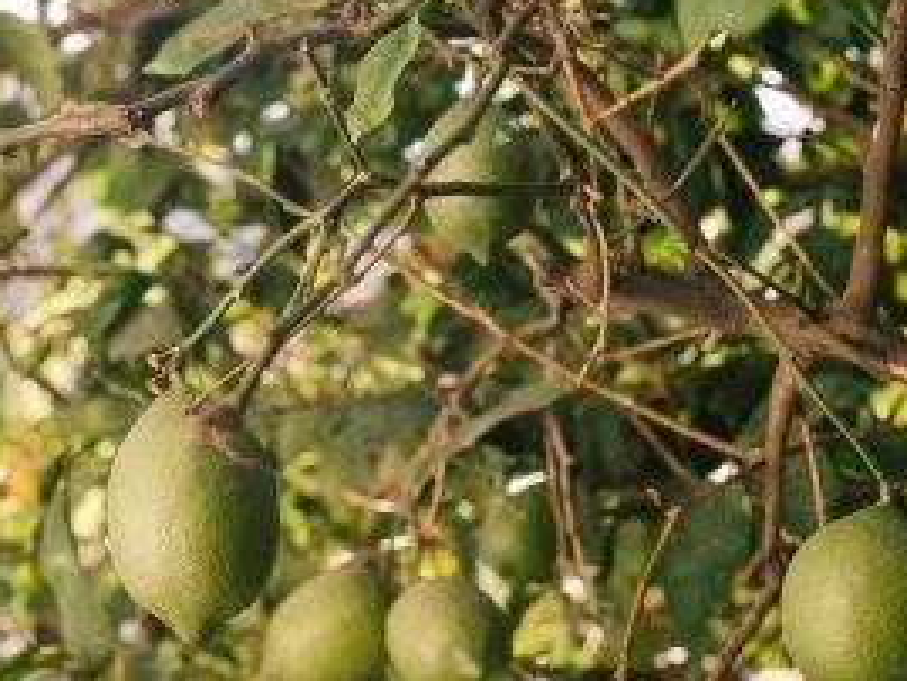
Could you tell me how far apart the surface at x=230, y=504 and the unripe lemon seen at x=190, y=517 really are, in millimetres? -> ~14 millimetres
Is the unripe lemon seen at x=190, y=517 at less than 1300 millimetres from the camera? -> Yes
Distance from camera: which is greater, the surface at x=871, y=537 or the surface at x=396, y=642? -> The surface at x=396, y=642
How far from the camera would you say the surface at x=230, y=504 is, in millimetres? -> ~577 millimetres
